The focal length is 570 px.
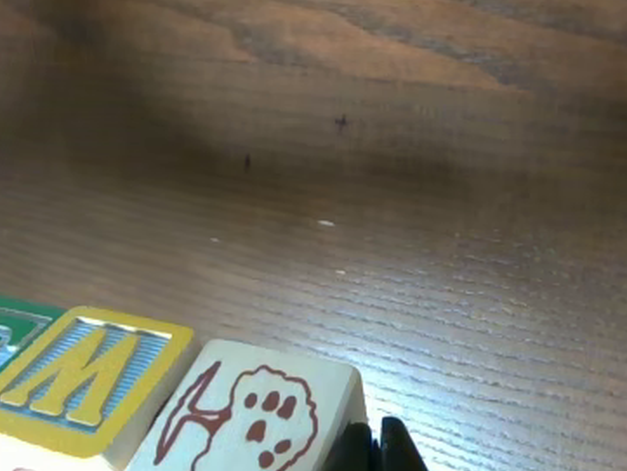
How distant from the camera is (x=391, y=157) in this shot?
7.41 inches

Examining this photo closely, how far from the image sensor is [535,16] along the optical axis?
6.79 inches

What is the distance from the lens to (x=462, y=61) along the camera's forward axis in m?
0.180

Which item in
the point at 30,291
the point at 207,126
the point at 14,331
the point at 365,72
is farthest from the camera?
the point at 30,291

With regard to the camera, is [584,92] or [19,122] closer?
[584,92]

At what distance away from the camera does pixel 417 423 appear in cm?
18.4

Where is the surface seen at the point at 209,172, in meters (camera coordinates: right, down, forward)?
(-0.038, -0.023, 0.213)

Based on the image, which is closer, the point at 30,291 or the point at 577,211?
the point at 577,211

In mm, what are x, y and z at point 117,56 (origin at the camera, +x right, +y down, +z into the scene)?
(-75, -69, 228)

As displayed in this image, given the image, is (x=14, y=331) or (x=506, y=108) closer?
(x=14, y=331)

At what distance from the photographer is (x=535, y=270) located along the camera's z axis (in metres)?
0.171

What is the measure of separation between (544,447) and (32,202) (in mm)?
218

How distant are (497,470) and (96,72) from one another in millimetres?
209

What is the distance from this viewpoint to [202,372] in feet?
0.332

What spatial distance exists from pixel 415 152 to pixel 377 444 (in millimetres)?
122

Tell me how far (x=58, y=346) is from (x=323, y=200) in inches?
4.17

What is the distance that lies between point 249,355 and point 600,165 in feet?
0.408

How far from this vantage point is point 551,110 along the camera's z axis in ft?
0.559

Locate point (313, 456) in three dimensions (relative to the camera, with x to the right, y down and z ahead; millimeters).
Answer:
(0, 34, 84)

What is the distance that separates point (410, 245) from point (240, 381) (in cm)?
10.1

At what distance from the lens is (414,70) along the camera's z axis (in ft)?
0.610

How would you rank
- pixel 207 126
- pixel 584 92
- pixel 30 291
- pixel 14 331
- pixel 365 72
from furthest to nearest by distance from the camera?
pixel 30 291, pixel 207 126, pixel 365 72, pixel 584 92, pixel 14 331

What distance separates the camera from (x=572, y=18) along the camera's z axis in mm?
169
